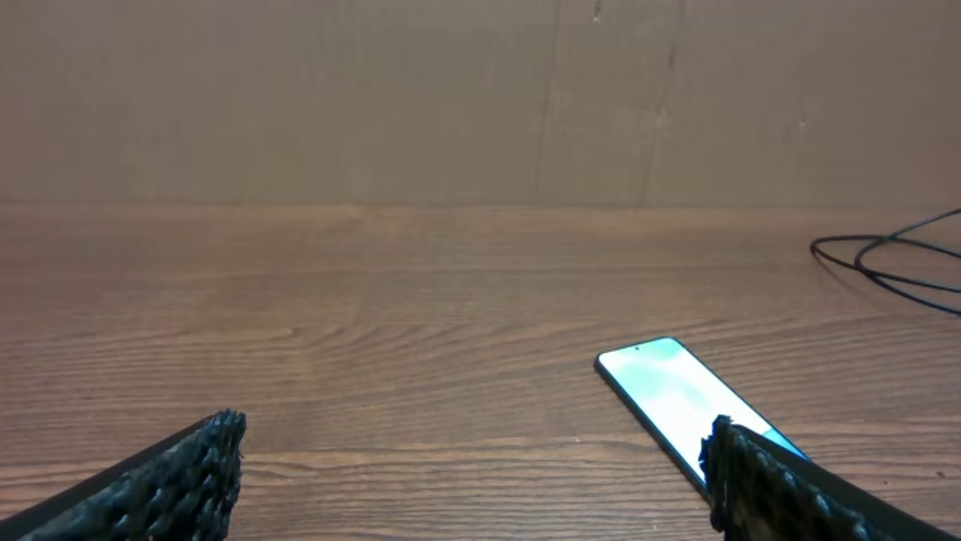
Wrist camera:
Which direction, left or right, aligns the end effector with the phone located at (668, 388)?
right

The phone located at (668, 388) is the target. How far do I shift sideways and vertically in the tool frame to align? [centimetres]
13.1 cm right, 15.1 cm down

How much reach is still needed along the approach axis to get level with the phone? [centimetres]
20.0 cm

